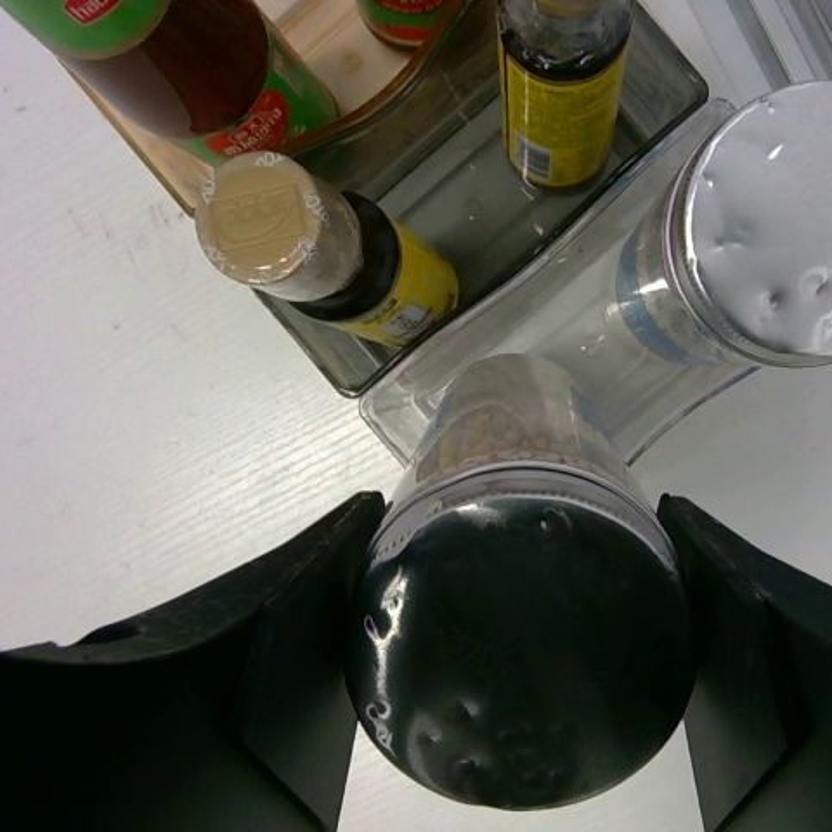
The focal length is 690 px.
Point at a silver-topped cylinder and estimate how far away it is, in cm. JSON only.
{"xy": [517, 669], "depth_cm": 9.8}
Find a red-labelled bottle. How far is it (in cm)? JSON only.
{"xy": [195, 59], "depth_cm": 18.4}
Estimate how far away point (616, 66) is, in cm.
19.2
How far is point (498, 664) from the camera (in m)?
0.098
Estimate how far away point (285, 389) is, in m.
0.296
